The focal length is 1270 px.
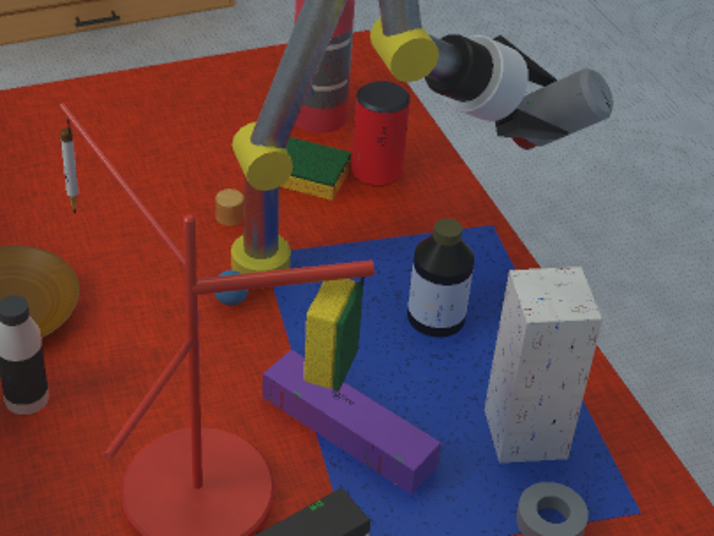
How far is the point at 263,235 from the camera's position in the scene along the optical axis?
1.429 metres

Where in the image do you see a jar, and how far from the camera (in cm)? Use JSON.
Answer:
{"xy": [568, 104], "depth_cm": 144.8}

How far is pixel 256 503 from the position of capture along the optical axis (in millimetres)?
1232

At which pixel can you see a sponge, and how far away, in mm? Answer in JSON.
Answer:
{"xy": [316, 168], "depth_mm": 1596}

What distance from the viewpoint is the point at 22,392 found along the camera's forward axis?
1.288 metres

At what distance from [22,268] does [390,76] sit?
62.2cm

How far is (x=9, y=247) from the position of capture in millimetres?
1462

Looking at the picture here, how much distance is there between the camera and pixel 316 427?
1.312 metres

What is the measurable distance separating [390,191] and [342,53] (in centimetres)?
18.8

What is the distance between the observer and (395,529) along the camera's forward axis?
4.059 ft

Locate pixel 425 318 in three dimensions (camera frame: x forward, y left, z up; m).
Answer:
(1.415, -0.075, -0.055)

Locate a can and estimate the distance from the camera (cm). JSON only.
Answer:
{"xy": [379, 133], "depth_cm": 156.0}

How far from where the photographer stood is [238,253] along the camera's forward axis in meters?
1.460

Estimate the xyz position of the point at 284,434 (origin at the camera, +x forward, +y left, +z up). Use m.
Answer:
(1.314, 0.074, -0.170)

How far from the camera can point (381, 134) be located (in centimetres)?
156.2

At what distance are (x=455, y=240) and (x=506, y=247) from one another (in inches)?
8.05
